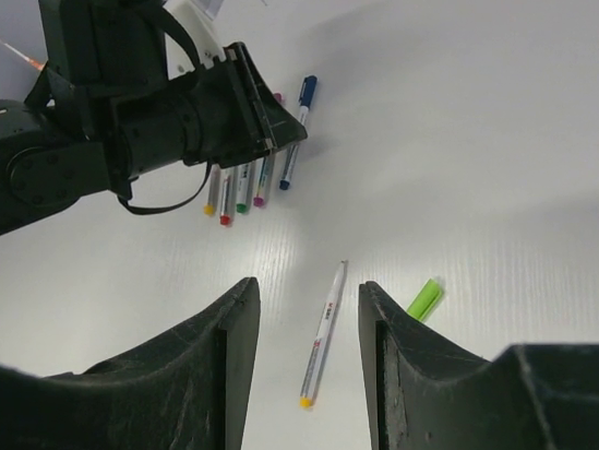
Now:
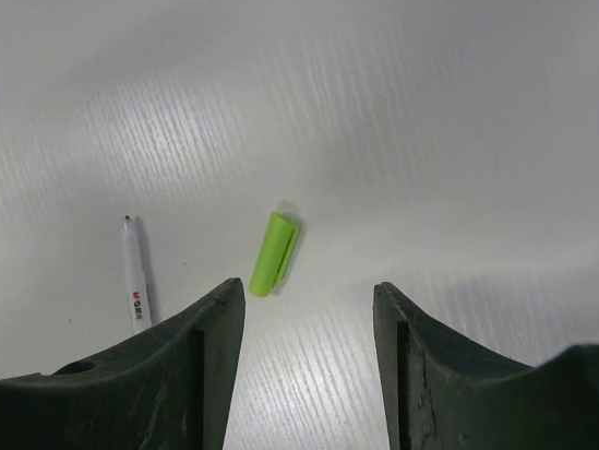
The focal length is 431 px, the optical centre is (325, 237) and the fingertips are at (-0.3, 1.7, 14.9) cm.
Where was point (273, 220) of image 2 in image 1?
[428, 283]
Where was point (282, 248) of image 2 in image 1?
[428, 300]
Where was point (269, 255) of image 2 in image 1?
[417, 306]
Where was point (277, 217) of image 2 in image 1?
[432, 282]
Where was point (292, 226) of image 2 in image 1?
[438, 290]
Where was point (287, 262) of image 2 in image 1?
[426, 314]
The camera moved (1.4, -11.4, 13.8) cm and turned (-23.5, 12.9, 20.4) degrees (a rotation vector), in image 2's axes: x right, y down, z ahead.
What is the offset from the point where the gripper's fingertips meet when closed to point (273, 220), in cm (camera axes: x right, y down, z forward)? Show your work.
In image 1: (428, 283)
Lens distortion: small
With the camera's turn undone = (428, 283) rotated by (23.5, -12.9, -20.4) degrees = (310, 83)
Parallax in y = 83 - 220 = -137 px
Pixels from centre = 83 - 237 = -154 px
Depth = (focal length × move down - pixels from centre × move ahead) / parallax = (431 × (-11.4) - (-154) × 13.8) / (-137) = (-4913.4 - (-2125.2)) / (-137) = -2788.2 / (-137) = 20.4 cm
Right of the camera = (x - centre x) × depth / focal length = (273 - 325) × 20.4 / 431 = -2.5 cm
Down from the camera = (y - centre y) × depth / focal length = (220 - 237) × 20.4 / 431 = -0.8 cm
From the fingertips = (right, down, depth) - fingertips = (-2.5, -0.8, 20.4) - (-0.3, 1.7, 14.9) = (-2.2, -2.5, 5.5) cm
Between the fingers? no
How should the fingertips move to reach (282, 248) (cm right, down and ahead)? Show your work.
In image 1: (428, 300)
Lens distortion: small
With the camera's turn undone = (428, 300) rotated by (23.5, -12.9, -20.4) degrees = (315, 100)
Parallax in y = 100 - 248 = -148 px
Pixels from centre = 100 - 237 = -137 px
Depth = (focal length × move down - pixels from centre × move ahead) / parallax = (431 × (-11.4) - (-137) × 13.8) / (-148) = (-4913.4 - (-1890.6)) / (-148) = -3022.8 / (-148) = 20.4 cm
Right of the camera = (x - centre x) × depth / focal length = (282 - 325) × 20.4 / 431 = -2.0 cm
Down from the camera = (y - centre y) × depth / focal length = (248 - 237) × 20.4 / 431 = 0.5 cm
From the fingertips = (right, down, depth) - fingertips = (-2.0, 0.5, 20.4) - (-0.3, 1.7, 14.9) = (-1.7, -1.2, 5.5) cm
Between the fingers? no
